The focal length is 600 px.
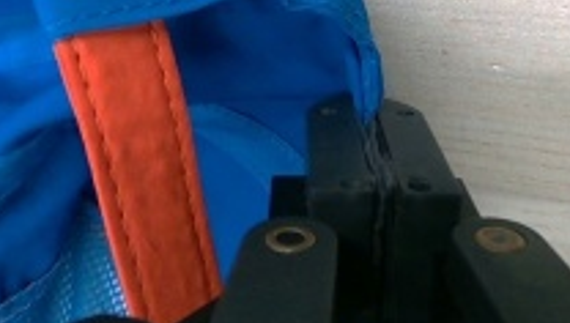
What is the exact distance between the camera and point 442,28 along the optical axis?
114 mm

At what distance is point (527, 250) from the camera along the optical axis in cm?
7.0

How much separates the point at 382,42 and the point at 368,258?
0.05 metres

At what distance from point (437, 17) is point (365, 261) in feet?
0.18

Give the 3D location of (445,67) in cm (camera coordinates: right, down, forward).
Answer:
(3.1, -1.9, 11.4)

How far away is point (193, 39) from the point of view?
0.375ft

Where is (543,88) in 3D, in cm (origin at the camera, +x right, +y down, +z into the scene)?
(4.8, -1.4, 10.9)

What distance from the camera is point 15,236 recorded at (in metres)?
0.12

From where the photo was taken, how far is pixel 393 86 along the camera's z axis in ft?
0.35

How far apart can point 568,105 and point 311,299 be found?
71 mm

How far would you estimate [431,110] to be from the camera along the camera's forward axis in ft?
0.38

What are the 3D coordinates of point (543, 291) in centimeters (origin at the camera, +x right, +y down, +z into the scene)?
(2.7, 1.4, 6.3)

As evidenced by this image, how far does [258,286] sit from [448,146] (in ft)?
0.20

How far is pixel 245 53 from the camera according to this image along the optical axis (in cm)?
11.1

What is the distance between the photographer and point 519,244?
0.235ft

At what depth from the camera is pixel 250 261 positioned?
2.77 inches
